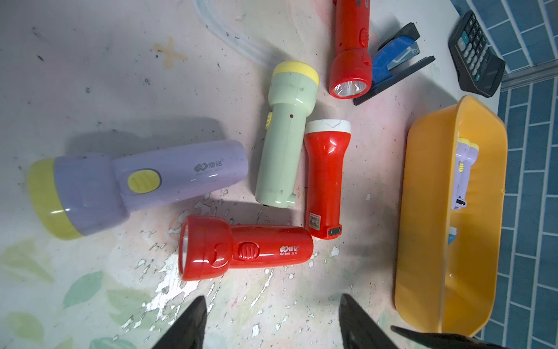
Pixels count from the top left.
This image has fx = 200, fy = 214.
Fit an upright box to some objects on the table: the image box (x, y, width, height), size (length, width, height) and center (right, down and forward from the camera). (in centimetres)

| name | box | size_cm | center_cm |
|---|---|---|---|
| red flashlight | [178, 216, 135, 65] | [11.7, 4.0, 4.5] | [-2.5, 5.4, 17.2] |
| light green flashlight | [255, 61, 64, 147] | [11.8, 3.6, 4.5] | [0.2, -3.1, 18.9] |

